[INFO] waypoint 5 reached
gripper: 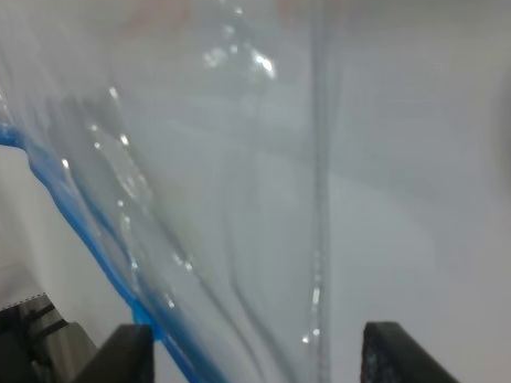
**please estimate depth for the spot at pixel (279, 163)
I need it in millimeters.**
202

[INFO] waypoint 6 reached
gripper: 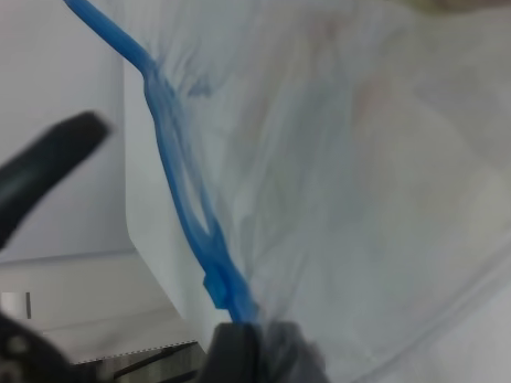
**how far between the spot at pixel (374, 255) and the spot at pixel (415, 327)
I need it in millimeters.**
41

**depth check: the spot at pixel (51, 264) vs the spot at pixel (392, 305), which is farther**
spot at pixel (51, 264)

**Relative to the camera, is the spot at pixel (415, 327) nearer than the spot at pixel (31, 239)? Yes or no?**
Yes.

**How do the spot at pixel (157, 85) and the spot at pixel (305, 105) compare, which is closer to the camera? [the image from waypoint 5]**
spot at pixel (305, 105)

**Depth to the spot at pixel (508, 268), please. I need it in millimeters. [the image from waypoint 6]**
267

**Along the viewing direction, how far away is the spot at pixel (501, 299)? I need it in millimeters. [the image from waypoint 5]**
150

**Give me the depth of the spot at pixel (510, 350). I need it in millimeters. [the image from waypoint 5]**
153

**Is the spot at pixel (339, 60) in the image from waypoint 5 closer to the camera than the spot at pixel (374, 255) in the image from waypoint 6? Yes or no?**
Yes.

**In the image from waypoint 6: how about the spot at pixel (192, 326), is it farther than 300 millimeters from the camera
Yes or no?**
Yes.

